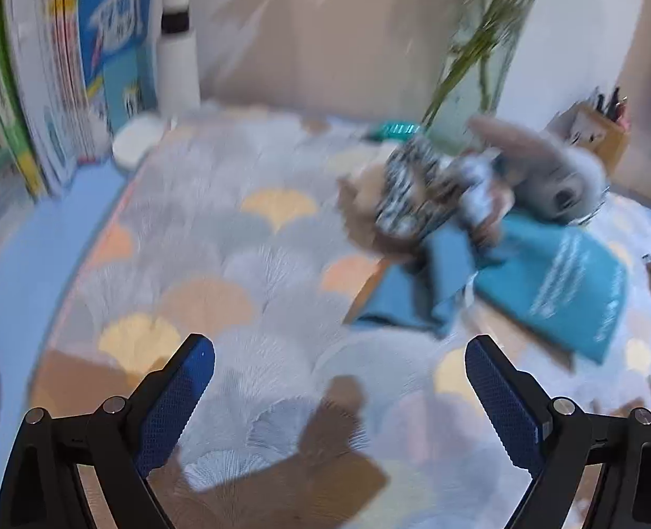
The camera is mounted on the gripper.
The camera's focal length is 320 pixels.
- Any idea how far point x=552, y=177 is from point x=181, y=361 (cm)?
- 22.5 cm
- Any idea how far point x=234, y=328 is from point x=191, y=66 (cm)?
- 28.1 cm
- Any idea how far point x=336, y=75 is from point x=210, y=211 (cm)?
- 23.8 cm
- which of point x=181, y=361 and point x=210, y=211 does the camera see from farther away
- Point x=210, y=211
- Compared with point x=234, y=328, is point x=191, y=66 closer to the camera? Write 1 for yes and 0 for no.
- 0
